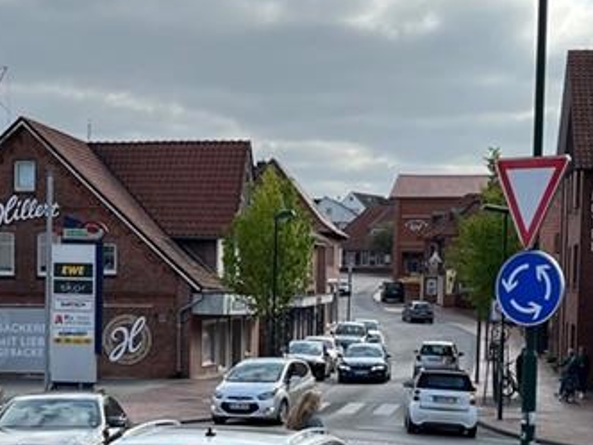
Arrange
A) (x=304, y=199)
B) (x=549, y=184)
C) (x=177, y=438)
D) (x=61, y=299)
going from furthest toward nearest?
(x=304, y=199)
(x=61, y=299)
(x=549, y=184)
(x=177, y=438)

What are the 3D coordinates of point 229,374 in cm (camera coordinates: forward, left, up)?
(3106, 169, -382)

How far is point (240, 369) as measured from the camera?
30.9 m

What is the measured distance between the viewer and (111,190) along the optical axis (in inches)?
1825

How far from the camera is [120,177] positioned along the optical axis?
4994 centimetres

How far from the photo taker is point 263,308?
4610 centimetres

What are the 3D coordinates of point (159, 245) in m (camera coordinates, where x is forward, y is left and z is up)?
(43.92, 4.87, -0.83)

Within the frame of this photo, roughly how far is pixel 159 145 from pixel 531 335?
1608 inches

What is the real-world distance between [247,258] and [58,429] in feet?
93.4

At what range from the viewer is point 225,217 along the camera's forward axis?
4849cm

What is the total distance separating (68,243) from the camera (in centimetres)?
3227

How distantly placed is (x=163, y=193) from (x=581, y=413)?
19.8m

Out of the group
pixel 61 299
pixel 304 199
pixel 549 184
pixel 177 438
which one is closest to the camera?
pixel 177 438

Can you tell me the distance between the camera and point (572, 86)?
47.7m

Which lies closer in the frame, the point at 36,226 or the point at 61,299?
the point at 61,299

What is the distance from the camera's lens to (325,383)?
46.2 metres

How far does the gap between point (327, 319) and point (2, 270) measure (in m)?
36.7

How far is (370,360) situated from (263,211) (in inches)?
268

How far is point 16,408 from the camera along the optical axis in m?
18.0

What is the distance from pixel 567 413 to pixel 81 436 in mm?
22423

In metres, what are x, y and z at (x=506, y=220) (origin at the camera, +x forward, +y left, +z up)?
(40.70, -6.83, 0.06)

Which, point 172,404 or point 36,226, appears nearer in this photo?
point 172,404
